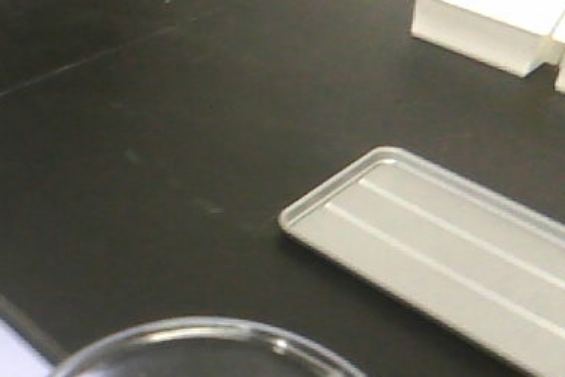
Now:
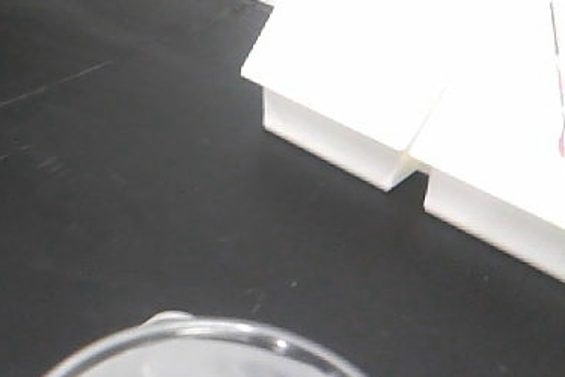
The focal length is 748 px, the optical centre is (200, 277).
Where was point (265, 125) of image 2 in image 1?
[413, 32]
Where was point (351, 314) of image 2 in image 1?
[516, 153]
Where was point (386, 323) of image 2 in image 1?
[544, 158]
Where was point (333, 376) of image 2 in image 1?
moved
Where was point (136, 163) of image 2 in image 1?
[317, 58]
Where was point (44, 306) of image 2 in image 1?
[282, 147]
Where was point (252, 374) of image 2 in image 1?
moved
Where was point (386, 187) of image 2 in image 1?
[522, 74]
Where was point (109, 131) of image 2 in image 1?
[287, 37]
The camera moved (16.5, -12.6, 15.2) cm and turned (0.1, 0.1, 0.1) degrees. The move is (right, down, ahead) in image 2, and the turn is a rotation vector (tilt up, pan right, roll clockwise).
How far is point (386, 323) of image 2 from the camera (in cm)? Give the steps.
Match in image 1: (544, 158)
Lens distortion: small
With the camera's turn undone = (544, 158) rotated by (-0.1, -0.1, -0.1) degrees = (542, 159)
Disparity in y = 159 - 323 = -164 px
Pixels from centre = 159 - 277 = -118 px
Depth = (focal length × move down - pixels from centre × move ahead) / disparity = (748 × (-12.6) - (-118) × 15.2) / (-164) = (-9424.8 - (-1793.6)) / (-164) = -7631.2 / (-164) = 46.5 cm
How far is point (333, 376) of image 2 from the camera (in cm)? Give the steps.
Match in image 1: it moved, so can't triangulate
Estimated depth ≈ 11.0 cm
